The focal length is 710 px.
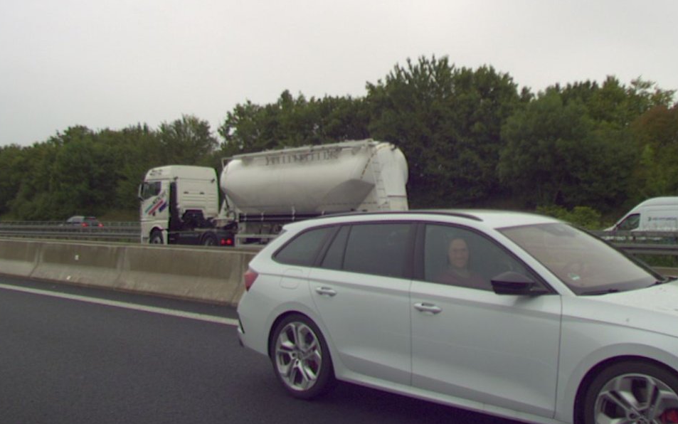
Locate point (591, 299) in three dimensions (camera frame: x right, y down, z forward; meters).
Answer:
(1.65, 0.55, 4.59)

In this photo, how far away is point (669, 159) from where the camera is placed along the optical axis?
44.1 metres

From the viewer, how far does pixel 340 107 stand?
223 ft

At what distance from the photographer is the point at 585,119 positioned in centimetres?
4417

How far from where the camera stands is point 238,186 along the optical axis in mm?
28481

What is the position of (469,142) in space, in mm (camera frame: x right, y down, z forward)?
(9791, -5027, 52552)

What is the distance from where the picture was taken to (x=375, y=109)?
6098 centimetres

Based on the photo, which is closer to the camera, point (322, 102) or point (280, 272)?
point (280, 272)

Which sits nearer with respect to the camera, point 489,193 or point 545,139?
point 545,139

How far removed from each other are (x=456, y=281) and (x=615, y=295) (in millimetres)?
1127

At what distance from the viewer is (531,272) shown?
5456 millimetres

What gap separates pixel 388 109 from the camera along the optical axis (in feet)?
198

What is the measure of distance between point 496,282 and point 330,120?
204 feet

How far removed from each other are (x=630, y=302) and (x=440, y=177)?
15.6 meters

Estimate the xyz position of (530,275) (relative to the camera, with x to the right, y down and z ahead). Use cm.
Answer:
(140, 45, 514)

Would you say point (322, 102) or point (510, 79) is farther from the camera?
point (322, 102)

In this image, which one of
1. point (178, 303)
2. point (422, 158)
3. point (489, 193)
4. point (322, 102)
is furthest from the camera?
point (322, 102)

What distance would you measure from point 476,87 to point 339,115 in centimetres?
1465

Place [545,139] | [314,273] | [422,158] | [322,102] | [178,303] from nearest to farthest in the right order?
[314,273] < [178,303] < [422,158] < [545,139] < [322,102]

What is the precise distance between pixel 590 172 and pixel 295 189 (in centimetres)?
2749

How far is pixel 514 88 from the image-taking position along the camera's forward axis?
180ft

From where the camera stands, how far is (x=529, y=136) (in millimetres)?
45484

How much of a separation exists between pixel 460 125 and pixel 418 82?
19.9 ft
